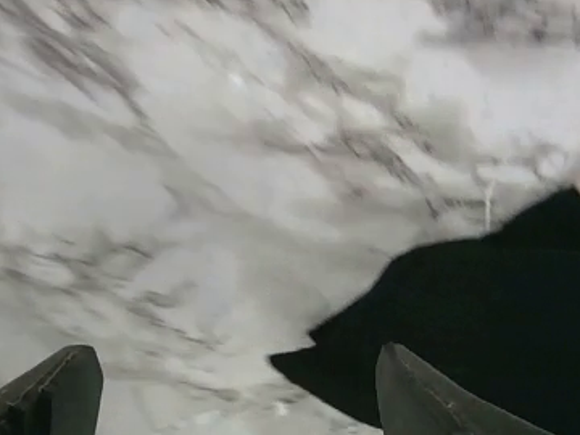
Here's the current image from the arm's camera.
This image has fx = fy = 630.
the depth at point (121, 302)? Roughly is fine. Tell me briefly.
Roughly 0.32 meters from the viewpoint.
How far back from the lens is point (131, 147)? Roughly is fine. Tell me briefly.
About 0.31 meters.
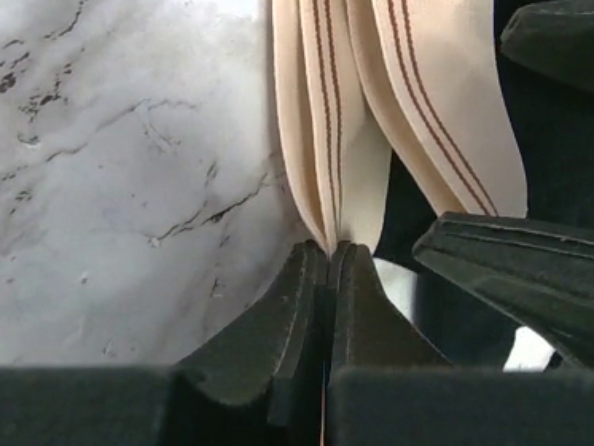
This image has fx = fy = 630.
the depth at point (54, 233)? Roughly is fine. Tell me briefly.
Roughly 0.11 meters from the viewpoint.
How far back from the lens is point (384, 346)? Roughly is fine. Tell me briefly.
About 0.08 meters.
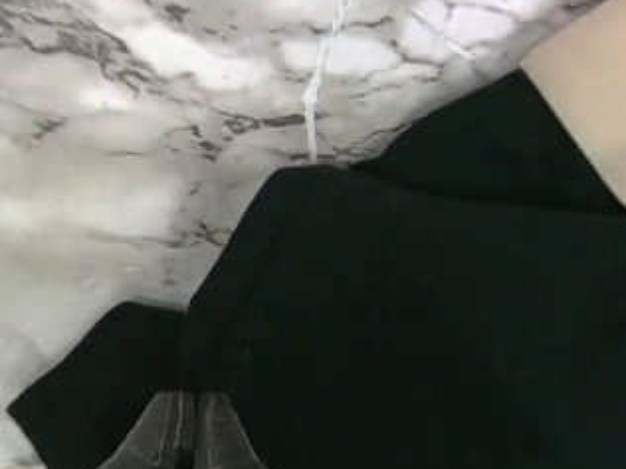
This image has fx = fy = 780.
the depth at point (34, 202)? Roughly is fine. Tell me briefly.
Roughly 0.17 meters from the viewpoint.
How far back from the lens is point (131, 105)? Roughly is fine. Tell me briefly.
About 0.16 meters.
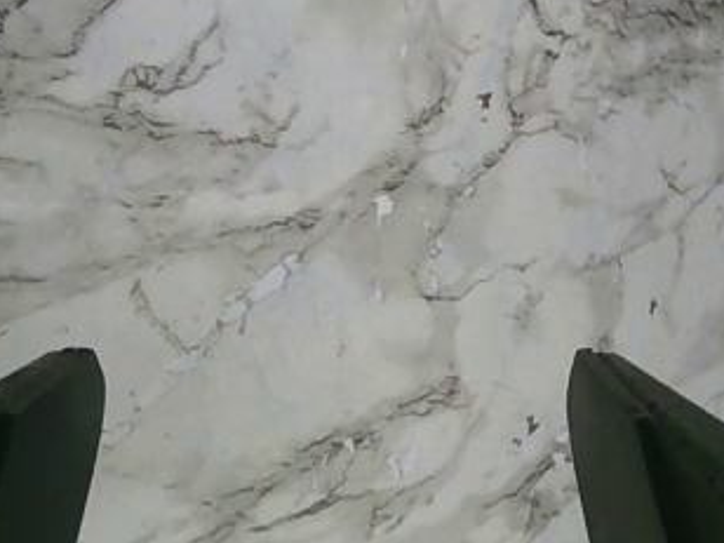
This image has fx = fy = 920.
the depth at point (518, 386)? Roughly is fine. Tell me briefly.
Roughly 0.34 meters from the viewpoint.
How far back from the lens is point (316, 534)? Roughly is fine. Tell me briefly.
About 0.29 meters.
